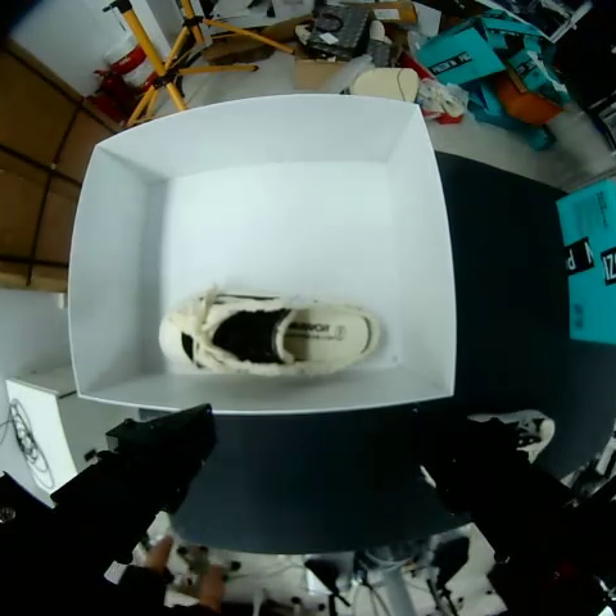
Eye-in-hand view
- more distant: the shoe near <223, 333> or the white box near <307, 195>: the white box
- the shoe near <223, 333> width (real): 0.074 m
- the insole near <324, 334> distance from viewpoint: 0.313 m
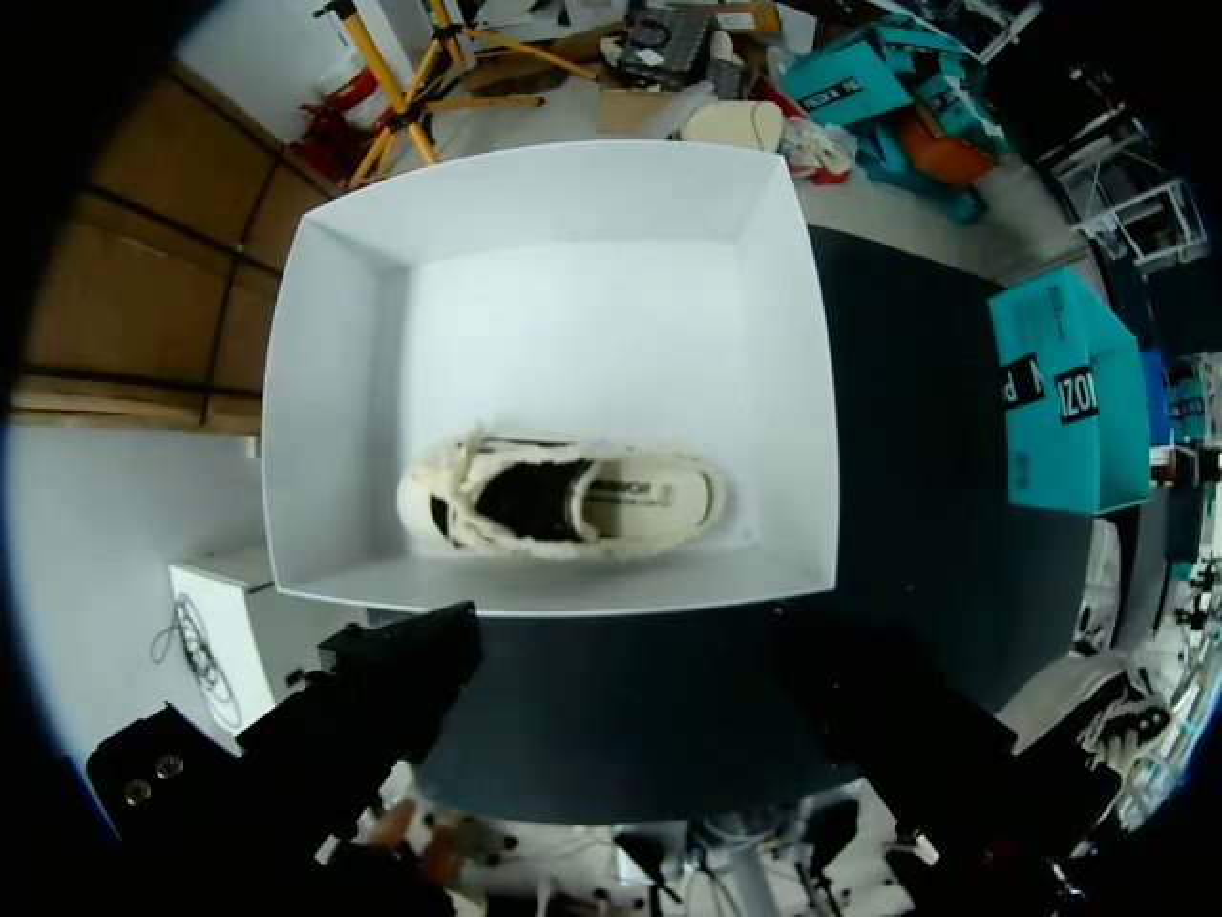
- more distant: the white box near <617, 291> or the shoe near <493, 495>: the white box
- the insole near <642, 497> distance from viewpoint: 0.312 m
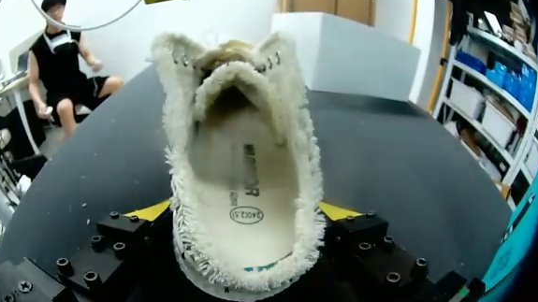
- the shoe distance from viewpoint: 0.117 m
